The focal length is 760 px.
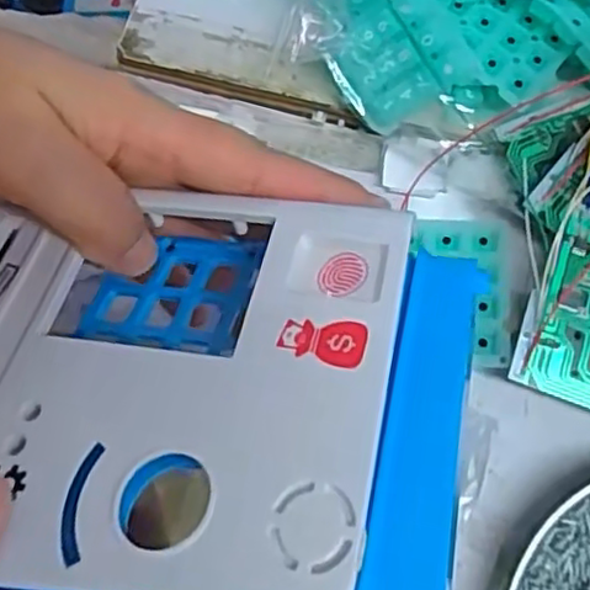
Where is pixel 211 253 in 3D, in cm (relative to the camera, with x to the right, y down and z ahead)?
(-2.7, -1.5, 24.9)

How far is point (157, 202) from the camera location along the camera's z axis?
236mm

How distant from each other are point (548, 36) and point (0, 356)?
0.24 m

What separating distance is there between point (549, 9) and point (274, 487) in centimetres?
22.5

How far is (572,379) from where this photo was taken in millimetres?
286

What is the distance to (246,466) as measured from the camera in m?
0.18

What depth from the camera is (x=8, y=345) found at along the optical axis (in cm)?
21.9

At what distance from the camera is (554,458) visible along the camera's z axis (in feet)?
1.01

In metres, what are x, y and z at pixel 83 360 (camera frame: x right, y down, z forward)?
(-0.055, 0.015, 0.208)

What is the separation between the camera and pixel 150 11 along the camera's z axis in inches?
13.37

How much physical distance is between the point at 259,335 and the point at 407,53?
0.16m

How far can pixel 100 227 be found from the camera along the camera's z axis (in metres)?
0.22

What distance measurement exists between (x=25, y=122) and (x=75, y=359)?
2.59 inches

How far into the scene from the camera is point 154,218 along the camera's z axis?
242 mm

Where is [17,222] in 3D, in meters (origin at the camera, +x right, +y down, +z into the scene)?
(-0.088, -0.025, 0.245)

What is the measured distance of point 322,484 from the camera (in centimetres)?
17.9

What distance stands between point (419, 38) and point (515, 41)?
0.04 metres
